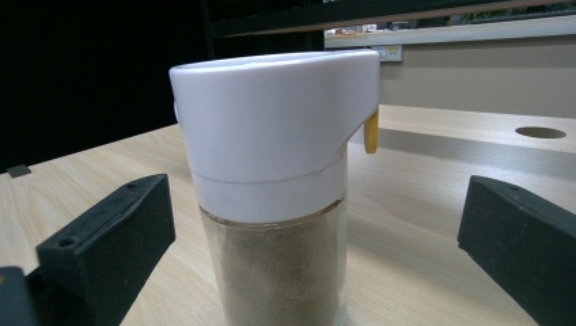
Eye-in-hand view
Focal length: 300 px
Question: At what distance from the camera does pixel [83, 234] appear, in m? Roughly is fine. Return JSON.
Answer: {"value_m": 0.06}

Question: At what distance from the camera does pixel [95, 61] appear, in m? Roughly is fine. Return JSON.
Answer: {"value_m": 1.09}

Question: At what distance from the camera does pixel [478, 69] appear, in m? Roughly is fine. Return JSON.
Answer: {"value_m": 1.40}

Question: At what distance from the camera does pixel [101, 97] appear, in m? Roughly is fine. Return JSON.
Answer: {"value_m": 1.13}

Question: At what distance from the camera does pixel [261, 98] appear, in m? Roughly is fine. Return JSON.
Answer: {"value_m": 0.09}

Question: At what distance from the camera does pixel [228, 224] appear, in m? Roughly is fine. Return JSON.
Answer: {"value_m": 0.11}

